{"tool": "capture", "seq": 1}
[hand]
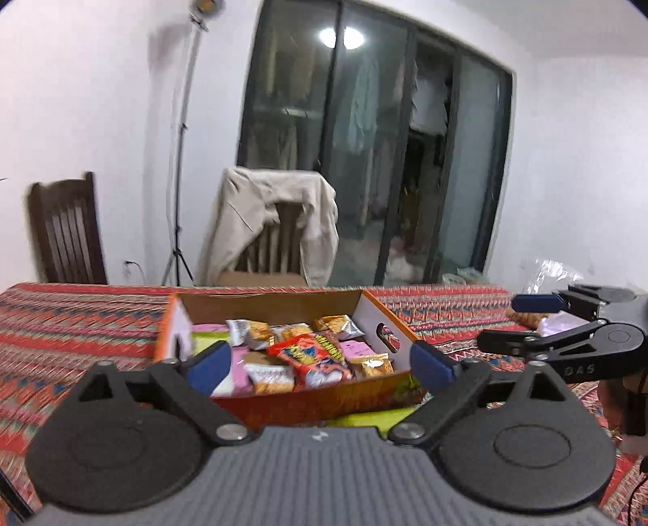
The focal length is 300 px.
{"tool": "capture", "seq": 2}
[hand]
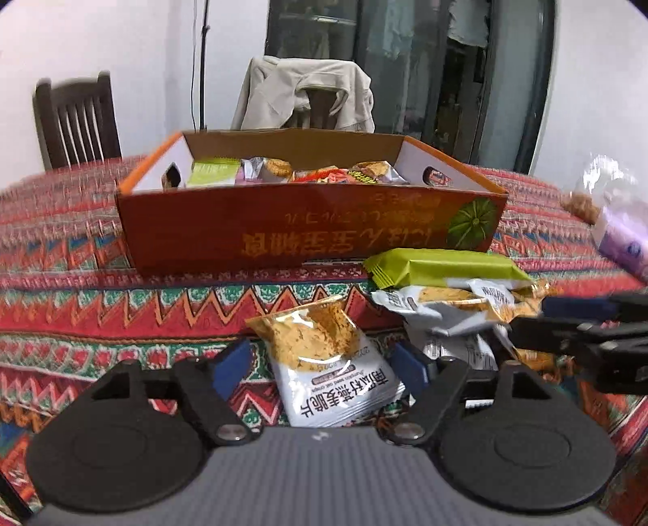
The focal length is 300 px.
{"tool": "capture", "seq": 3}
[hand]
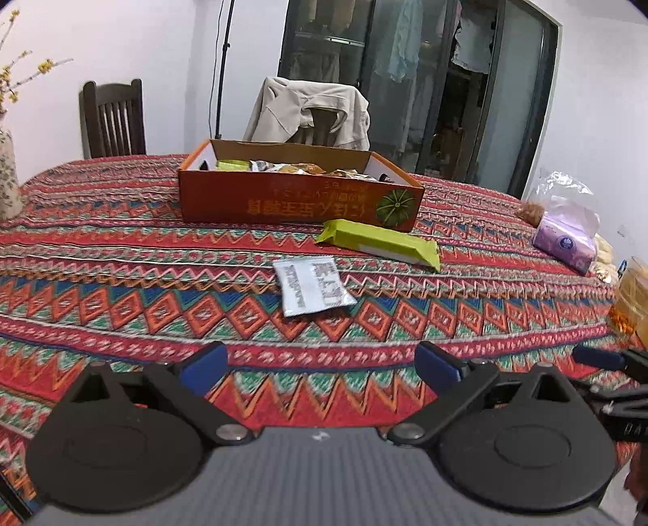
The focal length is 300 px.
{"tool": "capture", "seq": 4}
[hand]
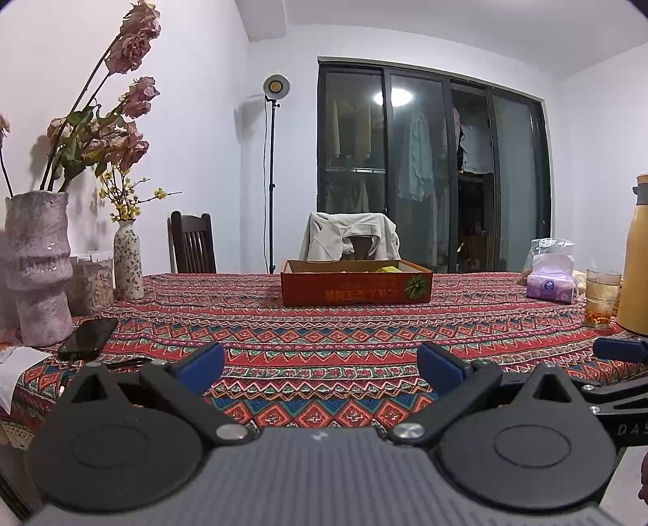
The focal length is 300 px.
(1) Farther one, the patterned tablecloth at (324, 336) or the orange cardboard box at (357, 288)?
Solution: the orange cardboard box
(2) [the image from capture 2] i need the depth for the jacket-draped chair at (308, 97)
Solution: about 1.06 metres
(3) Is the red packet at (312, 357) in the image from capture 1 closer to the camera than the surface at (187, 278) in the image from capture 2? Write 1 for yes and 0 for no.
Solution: 0
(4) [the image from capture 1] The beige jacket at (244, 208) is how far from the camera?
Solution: about 1.21 metres
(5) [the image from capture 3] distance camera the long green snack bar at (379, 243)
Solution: about 0.35 metres
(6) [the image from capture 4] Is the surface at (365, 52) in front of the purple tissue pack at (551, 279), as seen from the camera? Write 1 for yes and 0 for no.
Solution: 0
